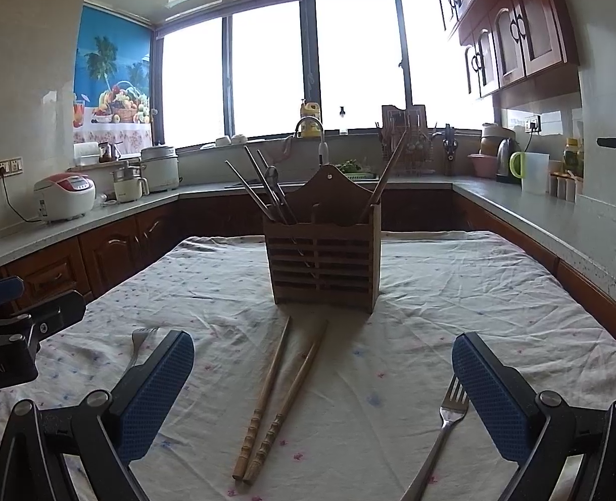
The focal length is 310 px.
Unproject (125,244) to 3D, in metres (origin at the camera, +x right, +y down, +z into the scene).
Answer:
(-0.833, -0.020, 1.243)

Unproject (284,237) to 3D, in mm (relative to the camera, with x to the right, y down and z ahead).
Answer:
(-30, -17, 408)

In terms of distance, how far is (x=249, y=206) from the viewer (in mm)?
1551

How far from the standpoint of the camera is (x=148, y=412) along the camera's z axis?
0.074m

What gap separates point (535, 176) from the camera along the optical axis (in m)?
0.929

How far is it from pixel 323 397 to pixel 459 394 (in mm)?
122

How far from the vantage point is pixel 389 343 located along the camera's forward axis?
328 millimetres

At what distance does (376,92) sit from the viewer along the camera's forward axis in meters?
1.911

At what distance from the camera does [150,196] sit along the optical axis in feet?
5.436

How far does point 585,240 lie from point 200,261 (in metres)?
0.789

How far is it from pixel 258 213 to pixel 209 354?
127.1 centimetres

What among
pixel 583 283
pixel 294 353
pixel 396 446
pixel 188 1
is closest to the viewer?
pixel 396 446

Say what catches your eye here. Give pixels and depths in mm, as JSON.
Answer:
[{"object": "floral tablecloth", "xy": [491, 300], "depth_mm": 381}, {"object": "slatted wooden utensil holder", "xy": [324, 262], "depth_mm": 401}]

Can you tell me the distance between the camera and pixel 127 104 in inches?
74.64

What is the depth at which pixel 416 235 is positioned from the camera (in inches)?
26.90

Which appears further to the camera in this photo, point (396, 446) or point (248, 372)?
point (248, 372)

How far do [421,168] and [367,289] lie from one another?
1.495m

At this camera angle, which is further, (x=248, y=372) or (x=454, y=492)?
(x=248, y=372)
